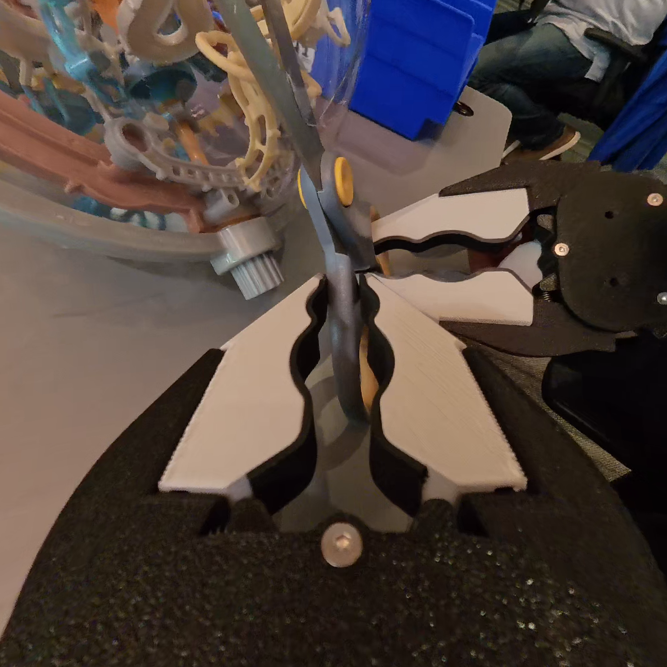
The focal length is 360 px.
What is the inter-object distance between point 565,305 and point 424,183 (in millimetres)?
190

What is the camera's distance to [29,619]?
5.1cm

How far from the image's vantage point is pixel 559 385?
32.6 centimetres

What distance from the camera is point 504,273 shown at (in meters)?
0.164

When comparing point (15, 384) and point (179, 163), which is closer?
point (179, 163)

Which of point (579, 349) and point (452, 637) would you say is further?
point (579, 349)

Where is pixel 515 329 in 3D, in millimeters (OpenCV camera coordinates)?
(82, -2, 160)

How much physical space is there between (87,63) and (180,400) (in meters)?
0.083

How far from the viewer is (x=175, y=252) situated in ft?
0.420

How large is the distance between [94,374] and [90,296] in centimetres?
4.2

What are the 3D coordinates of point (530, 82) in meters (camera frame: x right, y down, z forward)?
(0.777, -0.993, 1.348)

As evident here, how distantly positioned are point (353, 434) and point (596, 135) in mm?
3106

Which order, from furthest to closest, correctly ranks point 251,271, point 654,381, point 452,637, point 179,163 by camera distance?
point 654,381
point 251,271
point 179,163
point 452,637

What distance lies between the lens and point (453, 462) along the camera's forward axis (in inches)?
2.68

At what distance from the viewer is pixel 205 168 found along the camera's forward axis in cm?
12.4

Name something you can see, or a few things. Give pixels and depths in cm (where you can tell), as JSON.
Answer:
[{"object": "grey table", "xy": [29, 372], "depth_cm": 15.3}, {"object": "clear maze ball", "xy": [99, 59]}]

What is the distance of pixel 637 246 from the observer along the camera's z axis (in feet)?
0.489

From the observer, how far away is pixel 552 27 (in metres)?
1.245
